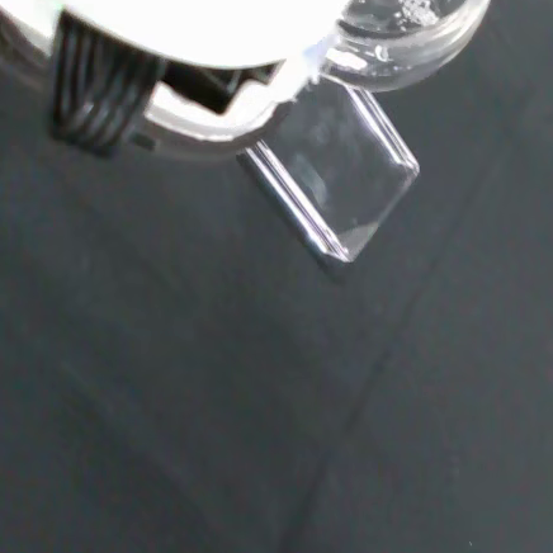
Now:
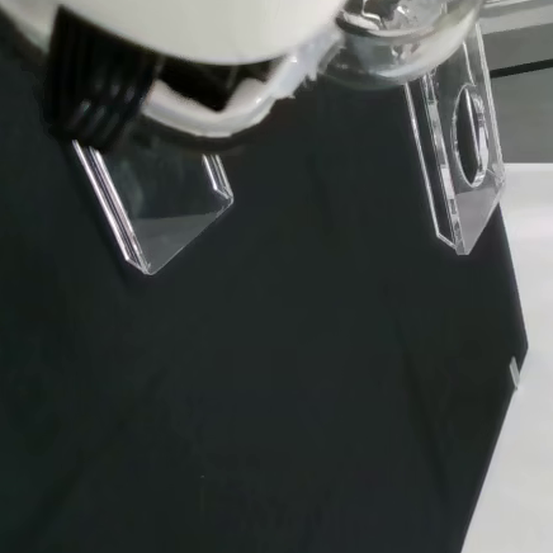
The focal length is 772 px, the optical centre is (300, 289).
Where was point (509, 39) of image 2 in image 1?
out of view
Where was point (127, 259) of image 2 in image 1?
[324, 251]
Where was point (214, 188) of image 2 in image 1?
[396, 160]
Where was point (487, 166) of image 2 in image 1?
out of view
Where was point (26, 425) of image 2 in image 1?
[264, 427]
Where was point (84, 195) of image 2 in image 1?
[267, 198]
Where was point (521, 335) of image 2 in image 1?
out of view
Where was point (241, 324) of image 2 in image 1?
[458, 291]
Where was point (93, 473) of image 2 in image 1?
[340, 465]
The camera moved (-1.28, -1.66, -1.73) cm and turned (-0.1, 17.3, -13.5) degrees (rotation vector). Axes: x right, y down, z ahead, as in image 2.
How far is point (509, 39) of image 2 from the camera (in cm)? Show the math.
In image 1: out of view, so can't triangulate
Depth ≈ 206.0 cm
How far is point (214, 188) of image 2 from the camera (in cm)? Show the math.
In image 1: (396, 160)
Lens distortion: small
Without the rotation = (396, 160) rotated by (0.1, -17.3, 13.5) degrees = (191, 157)
Parallax in y = 157 − 188 = -31 px
Pixels from centre = 157 − 289 = -132 px
Depth = (focal length × move down − pixels from centre × move ahead) / parallax = (772 × (-1.66) − (-132) × (-1.73)) / (-31) = (-1281.52 − 228.36) / (-31) = -1509.88 / (-31) = 48.7 cm
